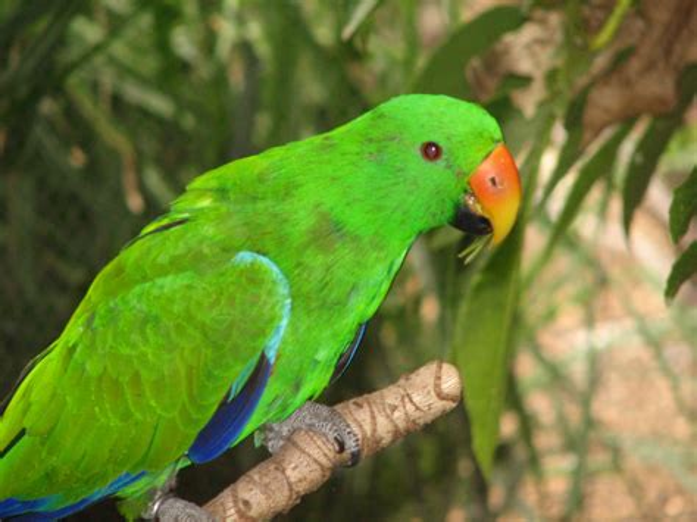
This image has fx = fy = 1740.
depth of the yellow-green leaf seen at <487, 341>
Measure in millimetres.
731 mm or so.
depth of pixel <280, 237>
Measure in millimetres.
581 mm or so.
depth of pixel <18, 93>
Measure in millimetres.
834 mm or so.
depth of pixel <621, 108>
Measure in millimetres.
759 mm or so.
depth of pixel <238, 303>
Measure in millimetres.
590 mm or so.
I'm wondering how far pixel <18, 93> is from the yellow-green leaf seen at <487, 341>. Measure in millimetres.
roughly 266 mm
